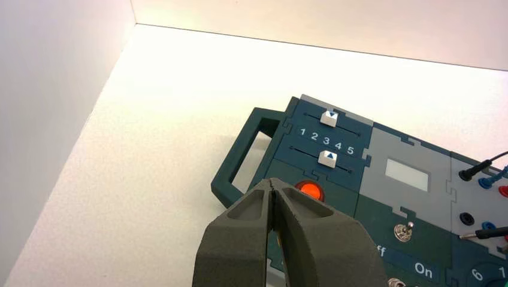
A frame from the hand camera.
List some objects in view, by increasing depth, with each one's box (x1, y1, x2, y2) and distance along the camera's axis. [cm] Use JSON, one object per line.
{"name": "dark green control panel", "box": [212, 95, 508, 287], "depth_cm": 28.6}
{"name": "black probe cable", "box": [459, 151, 508, 181], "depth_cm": 30.0}

